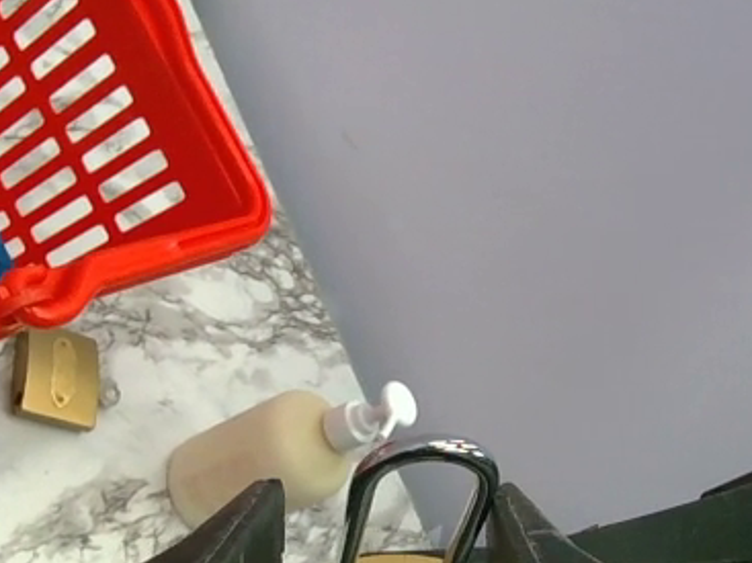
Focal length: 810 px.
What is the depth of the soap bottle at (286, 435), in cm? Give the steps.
Real span: about 7.4 cm
Edges: (268, 399), (318, 500)
Span in the image = sqrt((318 - 268)^2 + (500 - 399)^2) = 113 px
Depth = focal length * real span / span in the image = 810 * 7.4 / 113 = 53.0 cm
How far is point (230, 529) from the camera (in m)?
0.12
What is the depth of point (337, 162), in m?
0.83
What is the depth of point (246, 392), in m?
0.67
